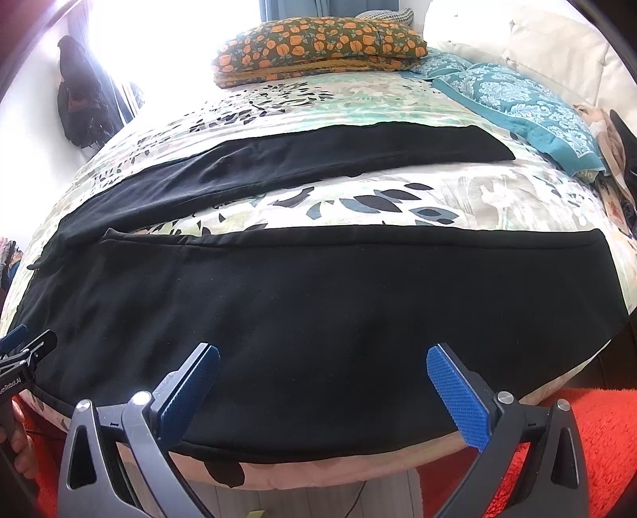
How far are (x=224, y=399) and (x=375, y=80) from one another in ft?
3.096

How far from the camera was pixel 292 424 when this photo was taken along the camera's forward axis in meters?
0.117

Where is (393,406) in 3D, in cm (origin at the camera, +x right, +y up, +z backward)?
(4.0, -7.4, -11.9)

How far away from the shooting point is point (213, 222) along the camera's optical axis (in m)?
0.223

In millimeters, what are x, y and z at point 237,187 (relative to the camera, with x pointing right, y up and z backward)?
(-94, 97, -250)

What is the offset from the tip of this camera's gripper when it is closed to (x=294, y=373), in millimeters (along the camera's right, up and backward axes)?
(-17, -21, -5)

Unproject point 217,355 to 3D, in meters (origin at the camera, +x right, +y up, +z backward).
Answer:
(-0.049, -0.038, -0.103)

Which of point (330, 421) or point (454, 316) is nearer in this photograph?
point (330, 421)

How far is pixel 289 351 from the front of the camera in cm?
14.2

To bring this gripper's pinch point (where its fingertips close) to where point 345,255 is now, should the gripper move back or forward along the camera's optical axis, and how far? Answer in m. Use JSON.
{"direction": "forward", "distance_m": 0.053}

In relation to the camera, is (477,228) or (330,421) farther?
(477,228)

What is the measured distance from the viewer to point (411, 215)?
0.212 m

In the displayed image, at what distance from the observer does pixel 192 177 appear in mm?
295

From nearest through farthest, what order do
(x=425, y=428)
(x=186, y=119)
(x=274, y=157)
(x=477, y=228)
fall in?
(x=425, y=428) → (x=477, y=228) → (x=274, y=157) → (x=186, y=119)

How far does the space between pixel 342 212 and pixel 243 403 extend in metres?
0.175

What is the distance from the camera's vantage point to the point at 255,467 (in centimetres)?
11.4

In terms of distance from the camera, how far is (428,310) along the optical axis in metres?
0.152

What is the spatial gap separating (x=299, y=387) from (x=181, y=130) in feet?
2.135

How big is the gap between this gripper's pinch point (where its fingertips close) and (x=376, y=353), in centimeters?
3.4

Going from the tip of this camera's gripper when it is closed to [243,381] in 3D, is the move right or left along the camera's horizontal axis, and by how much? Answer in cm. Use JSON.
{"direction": "left", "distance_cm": 4.8}

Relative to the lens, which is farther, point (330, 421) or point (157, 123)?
point (157, 123)

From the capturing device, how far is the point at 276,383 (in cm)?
13.1

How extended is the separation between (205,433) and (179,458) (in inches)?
1.56

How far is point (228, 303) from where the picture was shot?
16.5cm

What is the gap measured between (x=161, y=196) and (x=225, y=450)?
0.312 m

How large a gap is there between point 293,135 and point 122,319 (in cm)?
34.5

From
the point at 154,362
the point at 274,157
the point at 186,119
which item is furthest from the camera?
the point at 186,119
